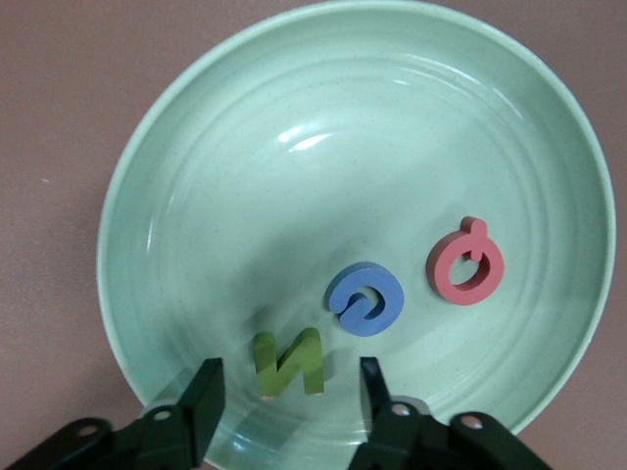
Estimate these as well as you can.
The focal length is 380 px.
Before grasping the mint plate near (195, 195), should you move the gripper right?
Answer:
No.
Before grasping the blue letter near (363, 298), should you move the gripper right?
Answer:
Yes.
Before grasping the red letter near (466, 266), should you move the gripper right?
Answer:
Yes.
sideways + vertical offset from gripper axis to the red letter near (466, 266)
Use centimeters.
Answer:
Right: 7.8 centimeters, up: 4.6 centimeters.
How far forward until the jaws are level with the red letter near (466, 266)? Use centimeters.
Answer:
0.9 centimeters.
